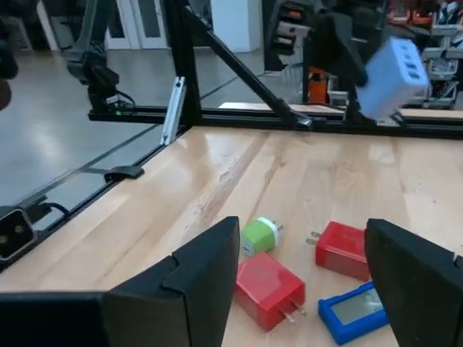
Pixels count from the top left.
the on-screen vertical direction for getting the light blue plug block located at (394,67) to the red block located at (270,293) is down
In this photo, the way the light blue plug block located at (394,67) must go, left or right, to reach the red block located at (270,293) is left.
